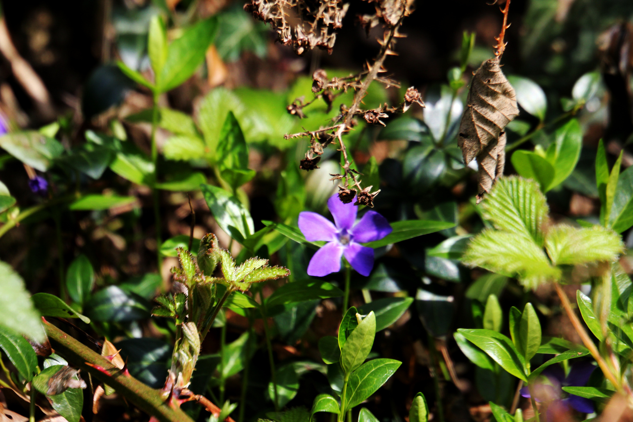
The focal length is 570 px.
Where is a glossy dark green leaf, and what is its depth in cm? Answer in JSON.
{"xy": [409, 231], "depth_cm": 22.0}
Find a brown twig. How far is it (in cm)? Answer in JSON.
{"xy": [587, 338], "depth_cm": 17.4}
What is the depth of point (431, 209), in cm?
26.5
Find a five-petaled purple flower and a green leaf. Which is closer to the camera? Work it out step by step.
Five-petaled purple flower: pixel (342, 237), depth ≈ 23.7 cm
Green leaf: pixel (510, 257), depth ≈ 18.0 cm
Comparison: 18.0 < 23.7
Closer to the camera: green leaf
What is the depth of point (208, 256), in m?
0.195
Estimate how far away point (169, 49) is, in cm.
29.8
